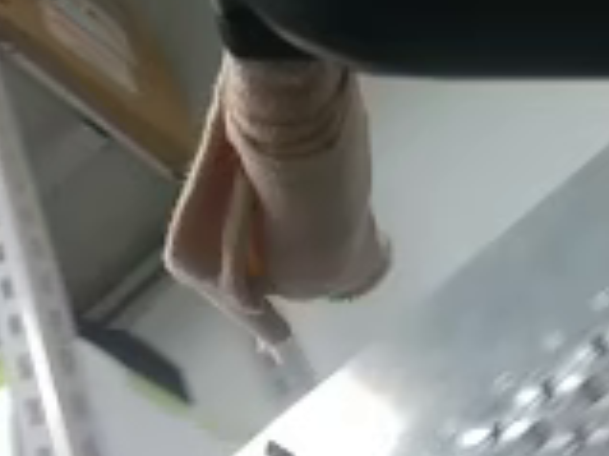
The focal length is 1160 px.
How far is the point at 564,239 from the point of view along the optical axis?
1.199 feet

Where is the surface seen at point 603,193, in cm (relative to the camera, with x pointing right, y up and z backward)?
(9.6, 1.1, -36.6)

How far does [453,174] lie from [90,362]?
0.638 m

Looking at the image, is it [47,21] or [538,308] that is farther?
[47,21]

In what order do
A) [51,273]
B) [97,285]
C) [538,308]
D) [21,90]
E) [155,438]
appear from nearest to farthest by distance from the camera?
[538,308] < [155,438] < [51,273] < [21,90] < [97,285]

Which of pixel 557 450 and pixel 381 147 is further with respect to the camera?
pixel 381 147

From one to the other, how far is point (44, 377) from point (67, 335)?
6.9cm

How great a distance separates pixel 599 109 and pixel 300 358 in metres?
0.474

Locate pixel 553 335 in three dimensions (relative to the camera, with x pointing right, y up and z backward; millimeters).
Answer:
(75, -33, -349)

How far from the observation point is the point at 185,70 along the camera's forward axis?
193.3cm

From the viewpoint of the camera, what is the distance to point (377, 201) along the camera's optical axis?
151.1 centimetres

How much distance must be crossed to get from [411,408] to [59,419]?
52.4cm

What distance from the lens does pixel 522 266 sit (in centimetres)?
37.1

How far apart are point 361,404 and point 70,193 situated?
4.121 feet

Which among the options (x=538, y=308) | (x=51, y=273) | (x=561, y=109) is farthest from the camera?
(x=561, y=109)

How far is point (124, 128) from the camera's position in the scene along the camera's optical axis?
1580 millimetres

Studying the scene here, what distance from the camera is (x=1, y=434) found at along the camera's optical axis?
898mm

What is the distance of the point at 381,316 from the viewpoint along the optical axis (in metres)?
1.401

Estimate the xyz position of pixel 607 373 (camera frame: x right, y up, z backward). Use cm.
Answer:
(8.7, -4.2, -33.0)

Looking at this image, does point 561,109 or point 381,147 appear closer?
point 561,109

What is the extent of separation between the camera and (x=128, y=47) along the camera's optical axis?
1.811 m

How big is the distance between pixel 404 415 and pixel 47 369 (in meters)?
0.568

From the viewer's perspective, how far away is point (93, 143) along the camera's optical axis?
1570mm
